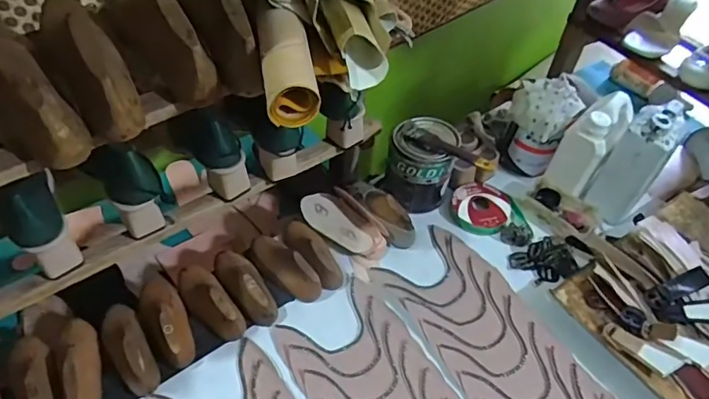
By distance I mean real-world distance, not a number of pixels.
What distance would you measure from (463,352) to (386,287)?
0.144 m

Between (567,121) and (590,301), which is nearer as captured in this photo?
(590,301)

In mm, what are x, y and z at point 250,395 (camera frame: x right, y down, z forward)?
(-135, 253, 672)

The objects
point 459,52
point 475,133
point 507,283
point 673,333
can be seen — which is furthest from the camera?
point 459,52

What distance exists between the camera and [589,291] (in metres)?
0.747

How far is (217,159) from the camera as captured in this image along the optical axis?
0.690 metres

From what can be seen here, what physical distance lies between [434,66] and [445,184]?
80.3 centimetres

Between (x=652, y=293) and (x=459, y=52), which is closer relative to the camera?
(x=652, y=293)

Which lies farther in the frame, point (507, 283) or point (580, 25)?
point (580, 25)

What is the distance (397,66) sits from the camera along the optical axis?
4.927 ft

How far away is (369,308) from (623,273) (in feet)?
1.214

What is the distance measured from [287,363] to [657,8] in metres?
1.022

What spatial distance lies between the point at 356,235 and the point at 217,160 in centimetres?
25.0

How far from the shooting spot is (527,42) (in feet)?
5.464

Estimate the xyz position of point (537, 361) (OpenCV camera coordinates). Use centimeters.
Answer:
(25.4, 22.3, 71.9)

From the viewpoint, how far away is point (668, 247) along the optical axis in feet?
2.465

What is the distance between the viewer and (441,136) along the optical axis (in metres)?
0.818

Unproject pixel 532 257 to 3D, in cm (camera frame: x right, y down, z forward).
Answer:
(28.1, 9.2, 82.2)

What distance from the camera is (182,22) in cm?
53.3

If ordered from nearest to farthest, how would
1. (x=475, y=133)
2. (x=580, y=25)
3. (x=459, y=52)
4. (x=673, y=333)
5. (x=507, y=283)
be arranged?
1. (x=673, y=333)
2. (x=507, y=283)
3. (x=475, y=133)
4. (x=580, y=25)
5. (x=459, y=52)

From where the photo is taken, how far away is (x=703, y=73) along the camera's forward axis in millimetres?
966

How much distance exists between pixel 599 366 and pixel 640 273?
0.145 metres

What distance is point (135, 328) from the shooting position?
0.678m
